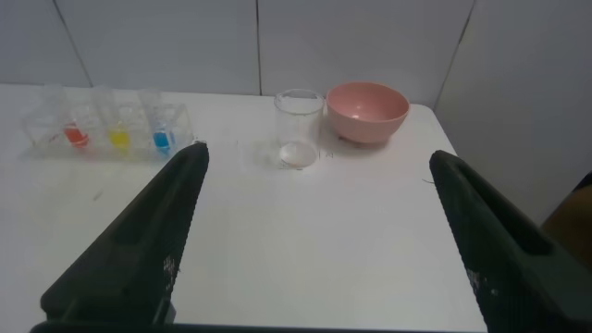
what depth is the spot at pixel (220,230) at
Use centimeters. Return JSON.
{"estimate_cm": 40.4}
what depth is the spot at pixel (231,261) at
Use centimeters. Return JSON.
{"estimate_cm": 36.9}
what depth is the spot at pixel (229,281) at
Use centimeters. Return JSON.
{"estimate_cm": 34.9}
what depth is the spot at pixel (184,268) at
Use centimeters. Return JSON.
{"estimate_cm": 36.0}
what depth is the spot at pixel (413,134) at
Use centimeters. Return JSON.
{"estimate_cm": 58.7}
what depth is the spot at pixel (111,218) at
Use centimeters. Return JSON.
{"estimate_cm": 41.4}
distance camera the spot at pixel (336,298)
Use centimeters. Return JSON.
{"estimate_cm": 33.7}
